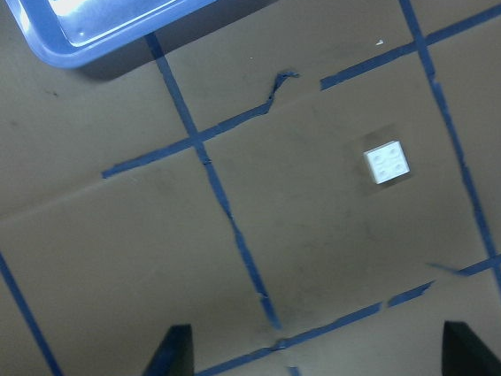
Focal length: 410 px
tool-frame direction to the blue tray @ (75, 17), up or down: up
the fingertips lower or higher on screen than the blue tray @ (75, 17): lower
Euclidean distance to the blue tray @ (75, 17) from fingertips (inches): 15
